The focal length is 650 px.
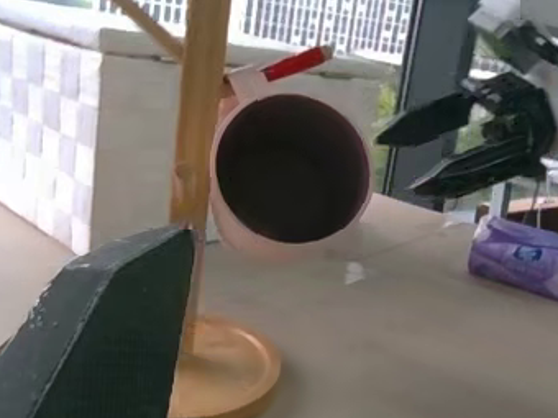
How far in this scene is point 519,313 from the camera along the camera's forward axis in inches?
21.78

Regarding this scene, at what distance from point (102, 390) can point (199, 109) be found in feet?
0.88

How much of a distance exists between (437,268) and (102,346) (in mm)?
617

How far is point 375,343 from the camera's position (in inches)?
18.39

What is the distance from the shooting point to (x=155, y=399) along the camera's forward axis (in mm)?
85

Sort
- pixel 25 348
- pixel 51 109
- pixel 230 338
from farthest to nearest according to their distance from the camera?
pixel 51 109
pixel 230 338
pixel 25 348

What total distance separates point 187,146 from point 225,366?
0.469 feet

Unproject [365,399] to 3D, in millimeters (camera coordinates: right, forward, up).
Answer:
(54, 396, -118)

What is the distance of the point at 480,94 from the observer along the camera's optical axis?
1.534 feet

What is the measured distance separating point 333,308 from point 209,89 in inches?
9.89

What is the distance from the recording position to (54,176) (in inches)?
22.17

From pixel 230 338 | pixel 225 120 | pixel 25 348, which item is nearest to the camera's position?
pixel 25 348

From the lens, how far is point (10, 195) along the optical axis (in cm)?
63.2

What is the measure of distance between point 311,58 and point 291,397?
20.3 centimetres

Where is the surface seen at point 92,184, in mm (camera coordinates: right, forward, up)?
(-142, 521, 19)

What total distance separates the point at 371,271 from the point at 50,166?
303 mm

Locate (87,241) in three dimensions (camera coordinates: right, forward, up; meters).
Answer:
(-0.150, 0.535, -0.026)

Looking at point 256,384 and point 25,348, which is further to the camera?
point 256,384

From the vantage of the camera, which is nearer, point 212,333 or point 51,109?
point 212,333

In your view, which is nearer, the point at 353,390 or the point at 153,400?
the point at 153,400

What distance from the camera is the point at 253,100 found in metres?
0.36

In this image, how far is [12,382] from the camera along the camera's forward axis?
6.5 centimetres

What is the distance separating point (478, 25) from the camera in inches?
17.61
